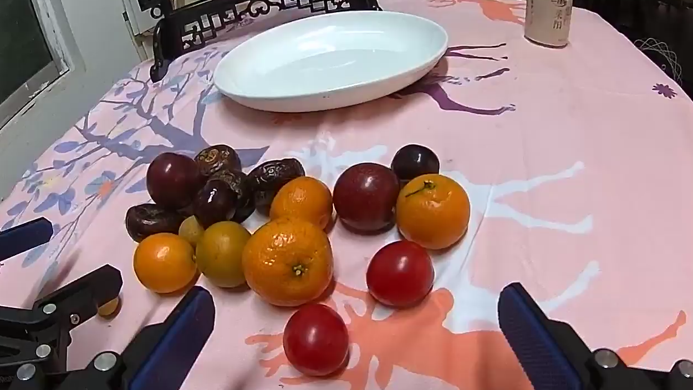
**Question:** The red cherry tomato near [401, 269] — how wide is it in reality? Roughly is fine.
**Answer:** Width-wise, the red cherry tomato near [401, 269] comes in at 3 centimetres.

